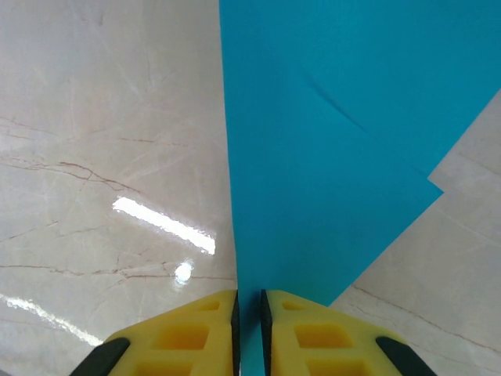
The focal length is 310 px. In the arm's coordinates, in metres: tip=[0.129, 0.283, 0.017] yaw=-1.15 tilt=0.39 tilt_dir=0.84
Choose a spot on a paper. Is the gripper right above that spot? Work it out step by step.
Paper: at (329, 157)
Spot straight below the gripper: (255, 292)
Gap right in the picture ~ 0.023 m
Gap up in the picture ~ 0.044 m
Picture right, in the arm's axes = (cos(yaw), sin(yaw)) = (cos(-1.15), sin(-1.15)) = (0.408, -0.913)
Picture up, in the arm's axes = (-sin(yaw), cos(yaw)) = (0.913, 0.408)
Move = gap right * picture right + gap up * picture up = 0.023 * (0.408, -0.913) + 0.044 * (0.913, 0.408) = (0.050, -0.003) m
New position = tip + move = (0.129, 0.283) + (0.050, -0.003) = (0.179, 0.280) m
Distance to move = sqrt(0.050**2 + (-0.003)**2) = 0.050 m
Lined up (within 0.02 m)? 0.050 >= 0.02, so no
